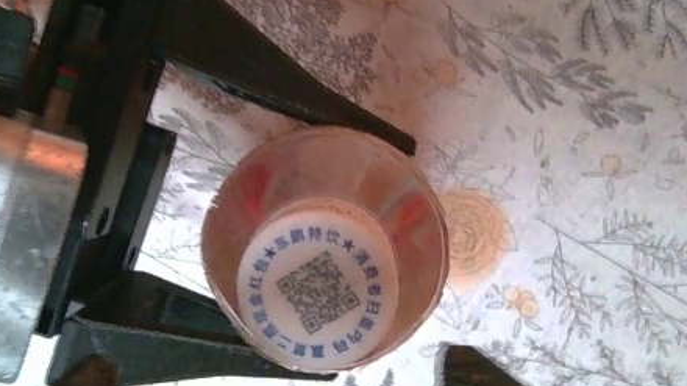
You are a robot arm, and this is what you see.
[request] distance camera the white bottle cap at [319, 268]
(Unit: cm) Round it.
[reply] 11 cm from the camera.
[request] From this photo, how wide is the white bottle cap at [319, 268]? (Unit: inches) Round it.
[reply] Approximately 1 in.
